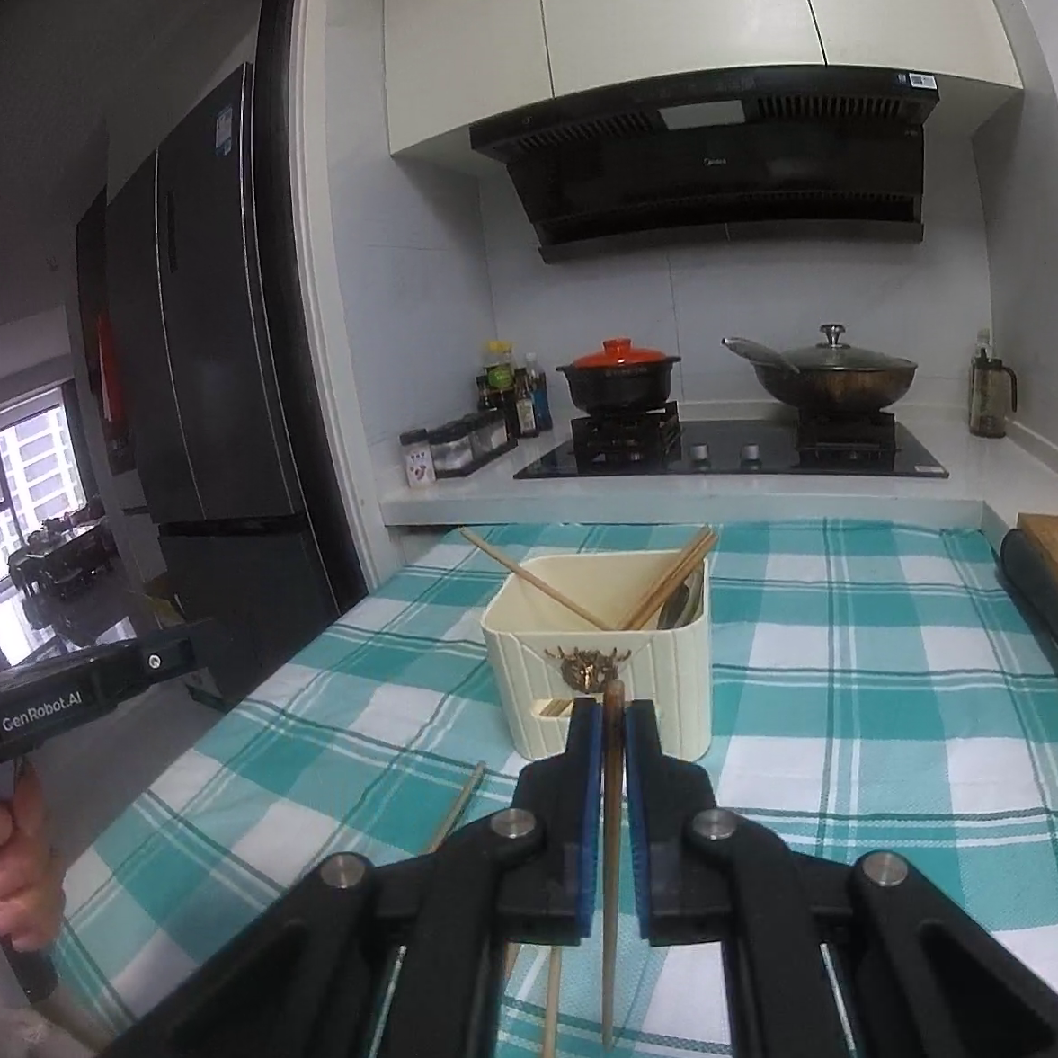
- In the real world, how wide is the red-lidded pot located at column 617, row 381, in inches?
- 7.8 in
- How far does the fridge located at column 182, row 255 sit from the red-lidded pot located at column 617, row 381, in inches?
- 41.4 in
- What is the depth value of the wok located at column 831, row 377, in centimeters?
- 80.9 cm
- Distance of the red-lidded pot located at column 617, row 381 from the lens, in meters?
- 0.984 m
